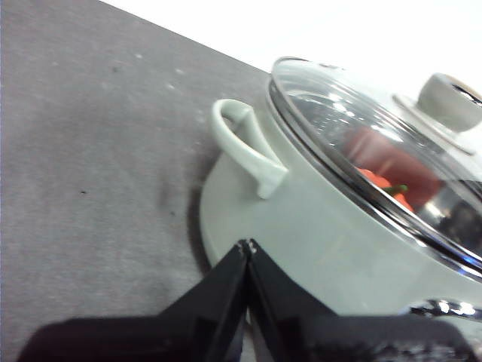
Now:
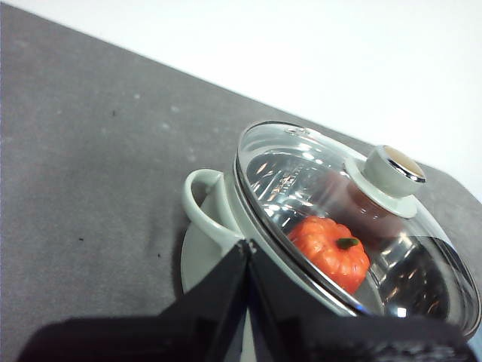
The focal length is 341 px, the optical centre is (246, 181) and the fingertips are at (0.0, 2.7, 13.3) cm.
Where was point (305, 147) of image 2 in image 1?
[335, 97]
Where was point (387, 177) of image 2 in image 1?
[449, 105]
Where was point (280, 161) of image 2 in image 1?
[308, 111]
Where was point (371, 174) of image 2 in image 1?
[428, 105]
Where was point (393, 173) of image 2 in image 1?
[458, 99]
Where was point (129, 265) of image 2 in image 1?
[140, 221]
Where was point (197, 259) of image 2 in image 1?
[224, 208]
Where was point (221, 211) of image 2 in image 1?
[256, 142]
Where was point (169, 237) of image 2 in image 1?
[182, 195]
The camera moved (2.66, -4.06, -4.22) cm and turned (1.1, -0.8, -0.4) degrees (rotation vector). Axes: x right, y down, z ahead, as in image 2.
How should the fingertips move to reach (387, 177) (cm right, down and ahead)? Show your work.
Match in image 1: (449, 105)
Lens distortion: small
With the camera's turn undone = (449, 105) rotated by (-1.1, 0.8, 0.4) degrees = (455, 113)
Shift in x = 455 - 387 = 68 px
Pixels from centre = 455 - 246 = 209 px
Depth = (focal length × move right - pixels from centre × move ahead) / shift = (341 × 2.66 - 209 × (-4.22)) / 68 = (907.06 - (-881.98)) / 68 = 1789.04 / 68 = 26.3 cm
Right of the camera = (x - centre x) × depth / focal length = (387 - 246) × 26.3 / 341 = 10.9 cm
Down from the camera = (y - centre y) × depth / focal length = (177 - 181) × 26.3 / 341 = -0.3 cm
Offset = (right, down, depth) - fingertips = (10.9, -0.3, 26.3) - (0.0, 2.7, 13.3) = (10.9, -3.0, 13.0) cm
Is that point where the fingertips would close? no
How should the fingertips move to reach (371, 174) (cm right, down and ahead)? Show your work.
Match in image 1: (428, 105)
Lens distortion: small
With the camera's turn undone = (428, 105) rotated by (-1.1, 0.8, 0.4) degrees = (434, 113)
Shift in x = 434 - 371 = 63 px
Pixels from centre = 434 - 246 = 188 px
Depth = (focal length × move right - pixels from centre × move ahead) / shift = (341 × 2.66 - 188 × (-4.22)) / 63 = (907.06 - (-793.36)) / 63 = 1700.42 / 63 = 27.0 cm
Right of the camera = (x - centre x) × depth / focal length = (371 - 246) × 27.0 / 341 = 9.9 cm
Down from the camera = (y - centre y) × depth / focal length = (174 - 181) × 27.0 / 341 = -0.6 cm
Offset = (right, down, depth) - fingertips = (9.9, -0.6, 27.0) - (0.0, 2.7, 13.3) = (9.9, -3.3, 13.7) cm
Is that point where the fingertips would close? no
